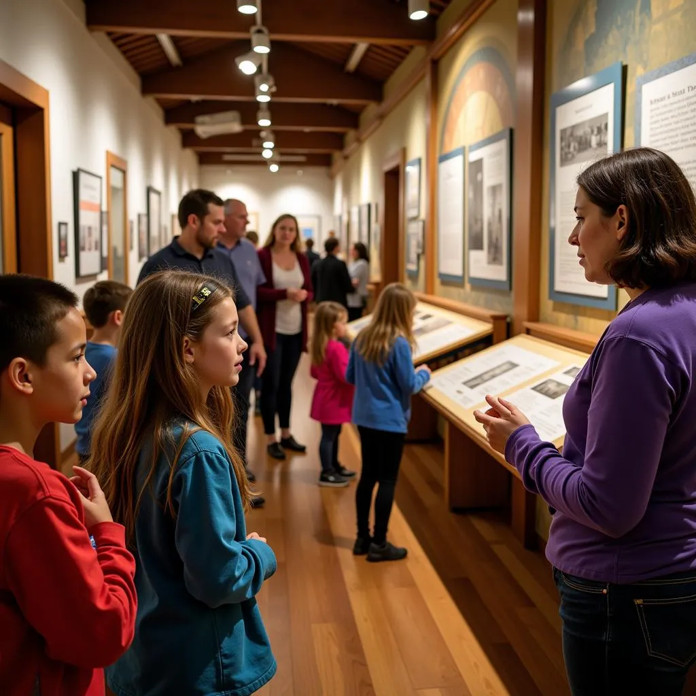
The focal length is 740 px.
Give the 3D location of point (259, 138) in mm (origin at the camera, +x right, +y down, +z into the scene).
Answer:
(-1764, -4188, 14891)

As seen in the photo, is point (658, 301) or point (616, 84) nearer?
point (658, 301)

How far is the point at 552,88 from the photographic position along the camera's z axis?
4.08m

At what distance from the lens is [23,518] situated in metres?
1.04

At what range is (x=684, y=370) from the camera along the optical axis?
1316mm

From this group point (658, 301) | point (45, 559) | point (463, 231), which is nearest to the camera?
point (45, 559)

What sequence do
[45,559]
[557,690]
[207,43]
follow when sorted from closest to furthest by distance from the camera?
[45,559]
[557,690]
[207,43]

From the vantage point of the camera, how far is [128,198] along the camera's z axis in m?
8.70

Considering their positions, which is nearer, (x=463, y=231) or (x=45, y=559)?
(x=45, y=559)

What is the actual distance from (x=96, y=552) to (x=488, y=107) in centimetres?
470

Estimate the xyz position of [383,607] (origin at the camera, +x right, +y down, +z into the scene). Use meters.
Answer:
(0.16, 1.16, 3.30)

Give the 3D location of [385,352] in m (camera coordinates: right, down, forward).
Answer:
(0.18, 0.02, 3.67)

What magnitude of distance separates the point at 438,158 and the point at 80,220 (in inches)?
124

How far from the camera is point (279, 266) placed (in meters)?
5.37

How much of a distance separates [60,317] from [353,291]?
7.90 metres

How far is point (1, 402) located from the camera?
1.13m

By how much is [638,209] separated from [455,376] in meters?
2.73

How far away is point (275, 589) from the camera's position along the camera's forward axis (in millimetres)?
3516

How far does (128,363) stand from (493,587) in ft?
8.16

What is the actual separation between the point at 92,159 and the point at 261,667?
6134 mm

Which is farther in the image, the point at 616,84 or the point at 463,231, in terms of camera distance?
the point at 463,231

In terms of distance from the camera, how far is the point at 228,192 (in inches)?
764

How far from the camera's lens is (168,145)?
12852 mm
